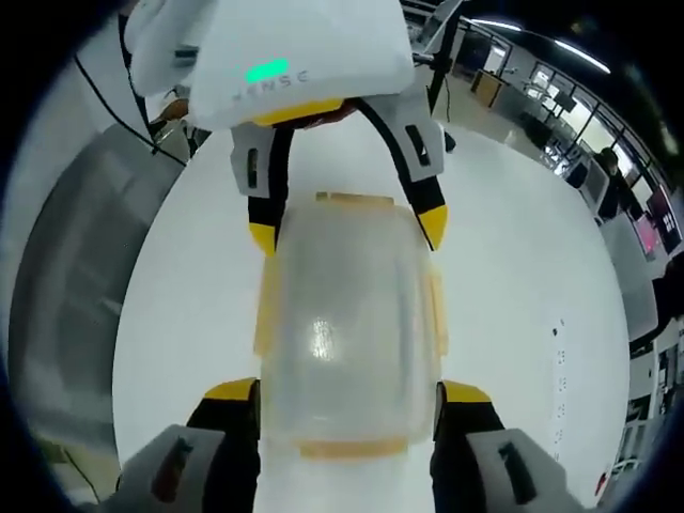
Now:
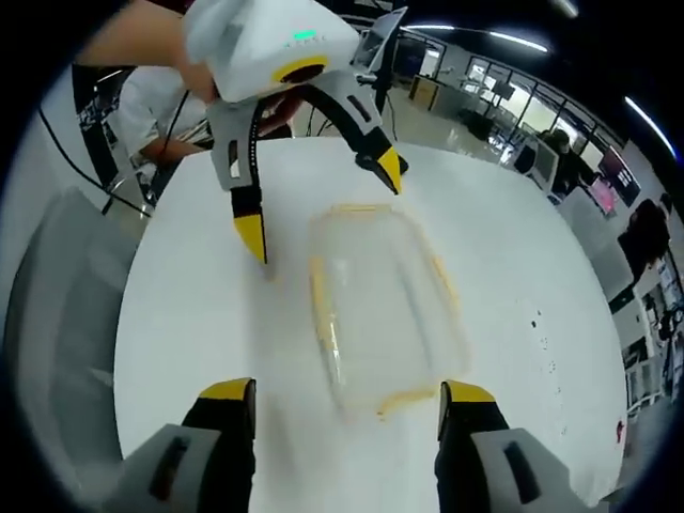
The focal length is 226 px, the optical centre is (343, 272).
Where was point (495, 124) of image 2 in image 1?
[553, 134]
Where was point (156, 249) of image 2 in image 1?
[191, 187]
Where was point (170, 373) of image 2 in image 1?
[176, 300]
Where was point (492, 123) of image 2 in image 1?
[550, 133]
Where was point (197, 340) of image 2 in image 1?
[209, 272]
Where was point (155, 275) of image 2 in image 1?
[185, 209]
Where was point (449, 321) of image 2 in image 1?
[467, 305]
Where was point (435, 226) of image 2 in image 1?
[472, 208]
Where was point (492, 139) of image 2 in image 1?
[548, 149]
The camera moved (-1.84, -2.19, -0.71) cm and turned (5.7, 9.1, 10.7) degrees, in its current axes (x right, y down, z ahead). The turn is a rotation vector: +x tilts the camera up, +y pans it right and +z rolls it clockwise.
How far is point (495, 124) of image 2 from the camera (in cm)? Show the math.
Match in image 1: (553, 134)
Lens distortion: too large to triangulate
Depth ~ 302.5 cm
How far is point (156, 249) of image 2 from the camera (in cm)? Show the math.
Match in image 1: (191, 187)
Lens distortion: too large to triangulate
Depth ~ 24.0 cm
